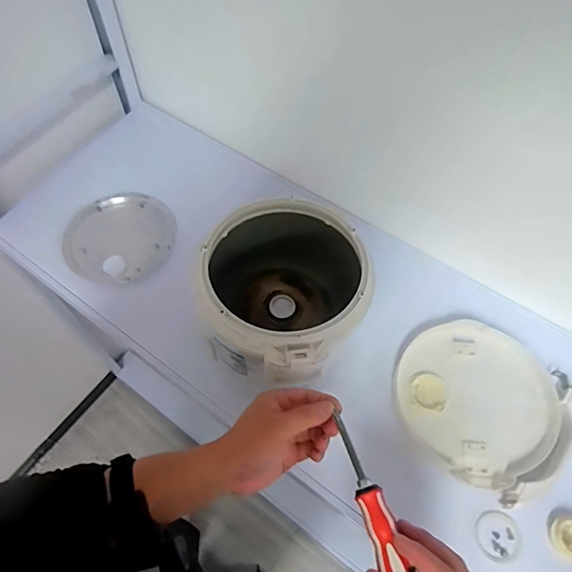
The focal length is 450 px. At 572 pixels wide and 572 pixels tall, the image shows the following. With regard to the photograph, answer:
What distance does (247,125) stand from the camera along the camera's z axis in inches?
39.24

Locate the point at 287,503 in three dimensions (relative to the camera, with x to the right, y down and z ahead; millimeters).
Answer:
(2, 688, 1391)

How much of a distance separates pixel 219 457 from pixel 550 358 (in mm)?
525

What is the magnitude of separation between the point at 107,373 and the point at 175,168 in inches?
33.36

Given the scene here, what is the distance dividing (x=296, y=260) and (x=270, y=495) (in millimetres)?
1064

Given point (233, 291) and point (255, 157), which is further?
point (255, 157)

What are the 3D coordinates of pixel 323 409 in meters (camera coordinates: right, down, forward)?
(0.035, 0.118, 0.426)

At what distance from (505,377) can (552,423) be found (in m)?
0.078

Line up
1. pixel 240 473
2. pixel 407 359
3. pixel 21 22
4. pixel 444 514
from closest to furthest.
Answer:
pixel 240 473
pixel 444 514
pixel 407 359
pixel 21 22

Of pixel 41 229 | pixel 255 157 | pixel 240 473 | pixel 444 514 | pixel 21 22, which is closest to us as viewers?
pixel 240 473

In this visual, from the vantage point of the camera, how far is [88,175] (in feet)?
2.908

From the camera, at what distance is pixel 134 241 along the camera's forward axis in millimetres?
771

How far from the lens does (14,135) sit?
0.765m

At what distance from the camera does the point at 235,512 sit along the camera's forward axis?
1390mm

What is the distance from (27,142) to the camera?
0.803m

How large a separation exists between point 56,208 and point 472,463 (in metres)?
0.835

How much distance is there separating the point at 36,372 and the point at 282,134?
32.27 inches

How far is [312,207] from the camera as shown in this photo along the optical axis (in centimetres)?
53.9

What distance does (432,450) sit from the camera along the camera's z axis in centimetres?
58.7

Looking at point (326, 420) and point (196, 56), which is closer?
point (326, 420)

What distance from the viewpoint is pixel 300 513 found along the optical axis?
1367 millimetres

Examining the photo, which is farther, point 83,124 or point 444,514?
point 83,124

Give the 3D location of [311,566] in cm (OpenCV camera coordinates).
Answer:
(7.2, 82.0, 128.3)
